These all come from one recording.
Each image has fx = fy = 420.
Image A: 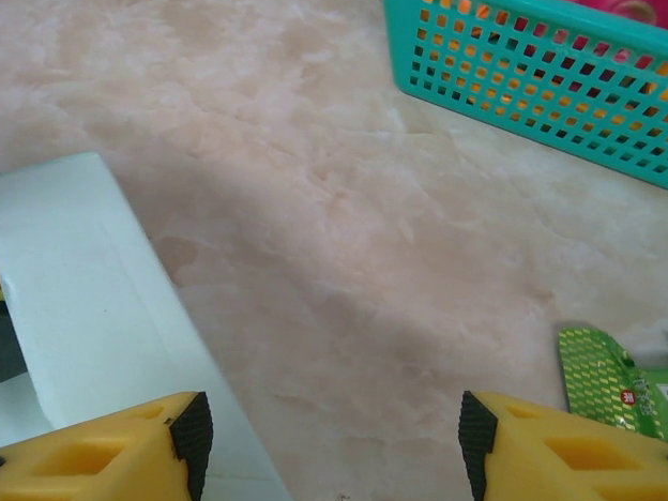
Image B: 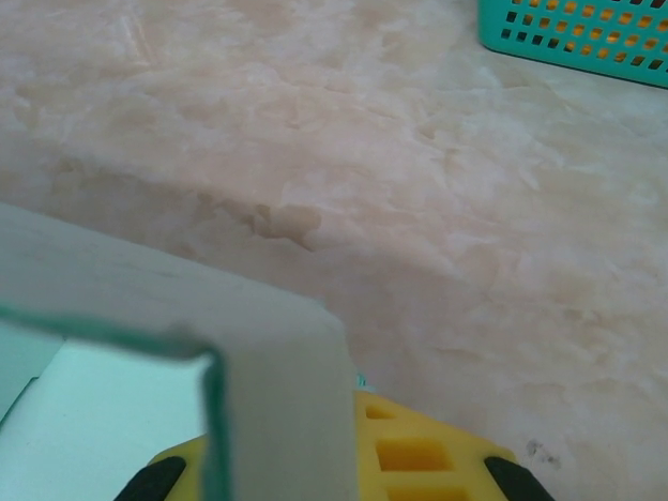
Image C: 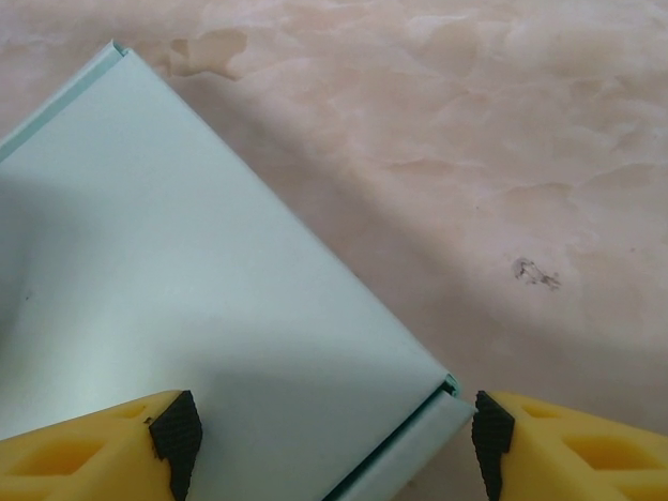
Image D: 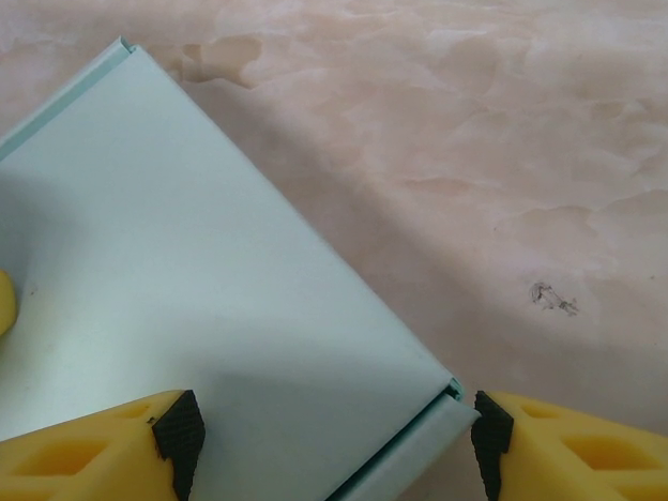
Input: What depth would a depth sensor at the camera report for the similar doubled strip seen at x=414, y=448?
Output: about 8.6 centimetres
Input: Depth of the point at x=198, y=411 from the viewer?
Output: about 9.4 centimetres
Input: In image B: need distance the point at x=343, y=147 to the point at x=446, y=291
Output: about 11.3 centimetres
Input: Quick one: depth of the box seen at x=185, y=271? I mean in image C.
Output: about 10.7 centimetres
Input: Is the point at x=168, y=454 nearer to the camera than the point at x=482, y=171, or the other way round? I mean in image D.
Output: the point at x=168, y=454
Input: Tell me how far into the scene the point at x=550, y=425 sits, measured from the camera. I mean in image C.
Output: about 7.2 centimetres
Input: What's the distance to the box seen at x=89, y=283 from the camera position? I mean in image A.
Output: about 12.1 centimetres
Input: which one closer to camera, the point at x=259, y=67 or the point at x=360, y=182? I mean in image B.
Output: the point at x=360, y=182
